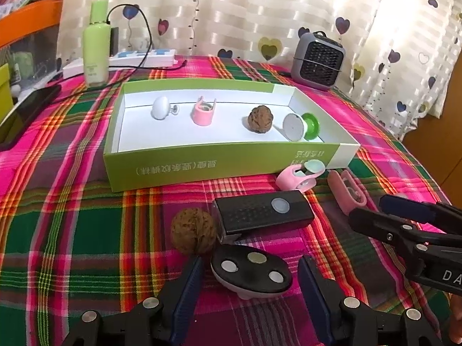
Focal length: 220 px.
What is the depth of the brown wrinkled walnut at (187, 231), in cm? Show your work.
True size ≈ 2.6 cm
Edge pixels: (171, 231), (216, 231)
Size in the image = 216 − 171 = 45 px
Depth = focal length × true size ÷ size in the image = 220 × 2.6 ÷ 45 = 12.7 cm
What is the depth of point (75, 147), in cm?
16.2
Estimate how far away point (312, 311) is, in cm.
8.7
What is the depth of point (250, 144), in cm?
15.8
